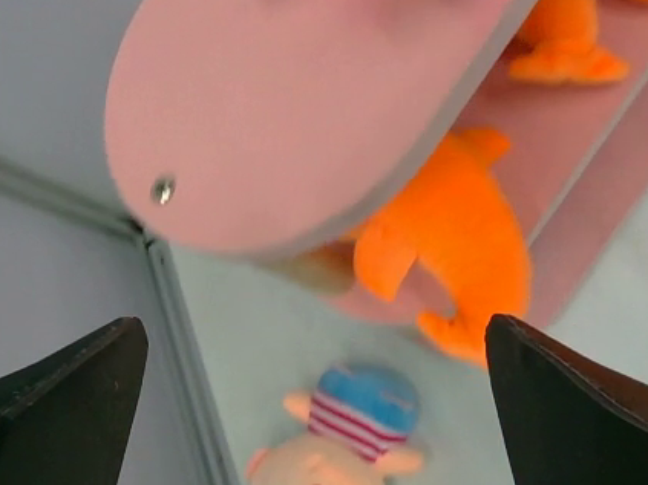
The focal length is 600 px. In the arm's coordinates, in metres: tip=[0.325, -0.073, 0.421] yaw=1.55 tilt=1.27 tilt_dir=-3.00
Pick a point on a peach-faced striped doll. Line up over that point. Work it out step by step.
Peach-faced striped doll: pixel (331, 482)
Where the gripper would land: (558, 430)
Error right in the image ≈ -0.161 m
Error up in the image ≈ -0.040 m
Image right, in the arm's axes = (cos(yaw), sin(yaw)) = (cos(1.55), sin(1.55)) = (0.021, 1.000)
Image up, in the arm's axes = (-sin(yaw), cos(yaw)) = (-1.000, 0.021)
Move = error right · image right + error up · image up = -0.161 · (0.021, 1.000) + (-0.040) · (-1.000, 0.021) = (0.037, -0.162) m
Target = tip + move = (0.325, -0.073) + (0.037, -0.162) = (0.362, -0.235) m
Distance to move = √(0.037² + (-0.162)²) = 0.166 m
Lined up before the move (within 0.02 m)? 0.166 ≥ 0.02, so no
